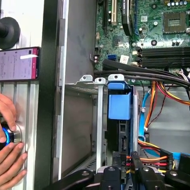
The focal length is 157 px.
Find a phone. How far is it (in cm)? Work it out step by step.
Location: (14, 63)
Edge pixels: (14, 48), (16, 80)
Size in the image = sqrt((16 - 14)^2 + (80 - 48)^2) = 32 px
Physical size: about 7.8 cm
Distance = focal length * physical size / size in the image = 157 * 7.8 / 32 = 38.3 cm
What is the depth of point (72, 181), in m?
0.094
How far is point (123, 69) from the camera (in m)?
0.242
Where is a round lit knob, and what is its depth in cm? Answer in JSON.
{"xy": [8, 135], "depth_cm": 34.7}
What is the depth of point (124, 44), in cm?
31.5
